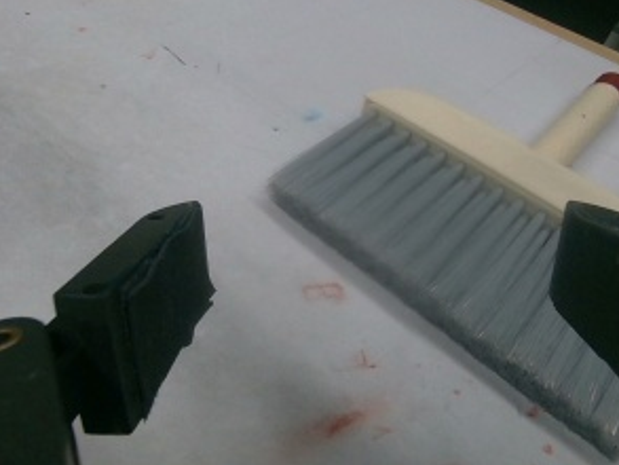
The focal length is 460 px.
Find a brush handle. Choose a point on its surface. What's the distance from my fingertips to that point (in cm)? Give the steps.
Where the fingertips would meet: pixel (379, 240), depth ≈ 11.2 cm
Brush handle: pixel (582, 121), depth ≈ 24.1 cm
Ahead = object depth − fingertip depth = 24.1 − 11.2 = 12.9 cm
Right of the fingertips ≈ 11.7 cm
Down from the fingertips ≈ -5.5 cm
Straight-line distance = √(ahead² + right² + down²) = √(12.9² + 11.7² + (-5.5)²) = 18.3 cm
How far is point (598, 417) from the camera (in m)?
0.136
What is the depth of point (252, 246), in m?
0.170
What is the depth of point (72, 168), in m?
0.179
